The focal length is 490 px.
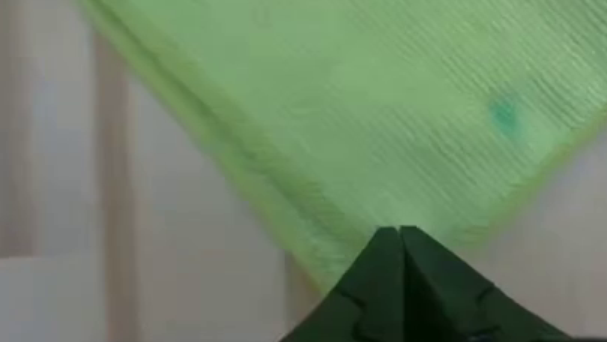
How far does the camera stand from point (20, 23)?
4.90 inches

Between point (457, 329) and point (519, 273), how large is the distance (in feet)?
0.214

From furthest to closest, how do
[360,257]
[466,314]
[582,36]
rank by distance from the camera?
[582,36] > [360,257] > [466,314]

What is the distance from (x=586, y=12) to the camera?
0.386 feet

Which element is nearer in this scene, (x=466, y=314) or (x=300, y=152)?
(x=466, y=314)

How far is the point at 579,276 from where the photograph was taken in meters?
0.119

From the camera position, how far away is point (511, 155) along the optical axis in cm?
11.8

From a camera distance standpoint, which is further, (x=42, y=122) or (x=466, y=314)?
(x=42, y=122)

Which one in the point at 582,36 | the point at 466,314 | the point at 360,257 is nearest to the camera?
the point at 466,314

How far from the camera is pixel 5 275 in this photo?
123 millimetres

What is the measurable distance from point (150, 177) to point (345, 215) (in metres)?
0.049

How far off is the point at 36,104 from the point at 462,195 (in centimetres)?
10.7

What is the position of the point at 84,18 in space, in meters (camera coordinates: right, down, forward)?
(-0.054, -0.038, 0.124)

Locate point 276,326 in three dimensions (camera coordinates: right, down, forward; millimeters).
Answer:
(-6, 38, 121)

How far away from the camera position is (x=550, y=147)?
0.118 meters

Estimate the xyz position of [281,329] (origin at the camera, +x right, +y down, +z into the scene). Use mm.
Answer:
(-5, 39, 121)

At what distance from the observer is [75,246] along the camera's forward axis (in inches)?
4.84

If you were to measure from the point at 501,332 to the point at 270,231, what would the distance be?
7.0 cm

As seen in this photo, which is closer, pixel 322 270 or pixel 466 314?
pixel 466 314

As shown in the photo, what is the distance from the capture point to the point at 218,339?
12.1 centimetres

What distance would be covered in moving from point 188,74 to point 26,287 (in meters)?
0.064

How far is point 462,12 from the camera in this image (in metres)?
0.120

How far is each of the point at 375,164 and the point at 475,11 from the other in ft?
0.154
